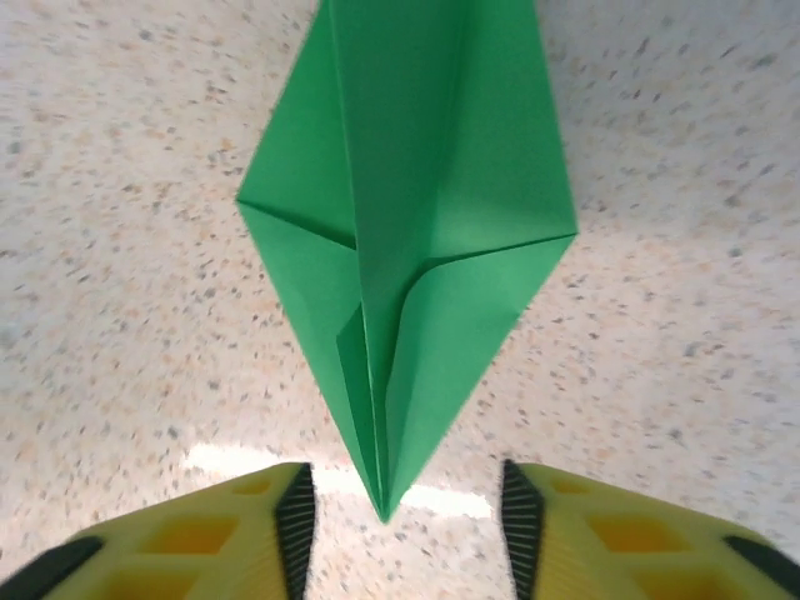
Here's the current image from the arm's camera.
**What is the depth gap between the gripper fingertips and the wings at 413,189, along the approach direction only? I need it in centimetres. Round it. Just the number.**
8

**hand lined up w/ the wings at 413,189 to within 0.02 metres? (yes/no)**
No.

